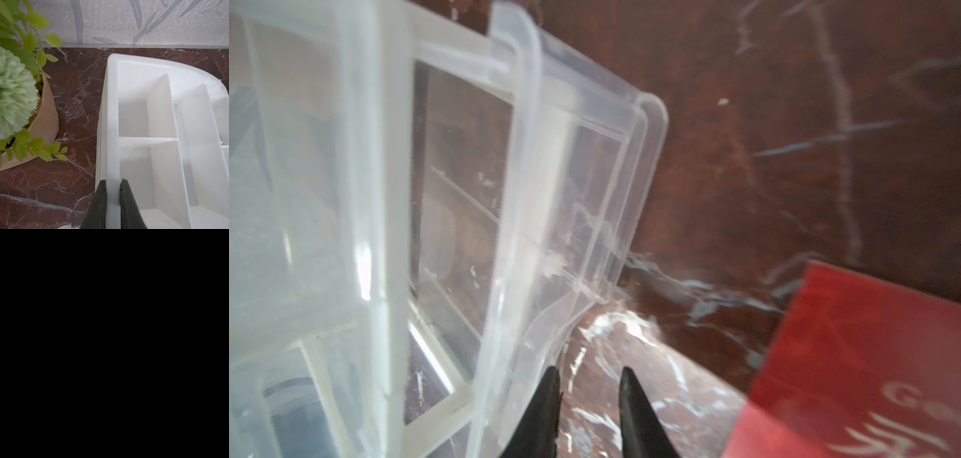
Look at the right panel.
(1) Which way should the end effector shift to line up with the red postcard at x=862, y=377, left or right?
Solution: Right
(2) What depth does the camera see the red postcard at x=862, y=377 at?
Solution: Approx. 7 centimetres
